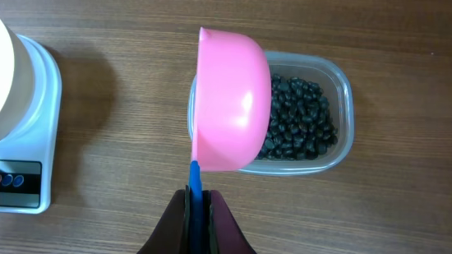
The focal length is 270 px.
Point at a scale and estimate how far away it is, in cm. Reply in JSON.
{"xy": [19, 154], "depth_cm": 31.6}
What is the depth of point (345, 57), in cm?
34.6
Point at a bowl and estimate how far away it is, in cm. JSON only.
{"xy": [315, 69], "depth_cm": 27.9}
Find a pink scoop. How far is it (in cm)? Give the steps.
Pixel: (232, 76)
Edge pixels: (228, 170), (237, 34)
Apparent span = sqrt((237 - 228)**2 + (170 - 34)**2) = 136 px
Real span ~ 5.9 cm
Distance = focal length * real span / apparent span = 270 * 5.9 / 136 = 11.7 cm
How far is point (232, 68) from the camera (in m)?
0.11
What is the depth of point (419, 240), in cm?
30.5
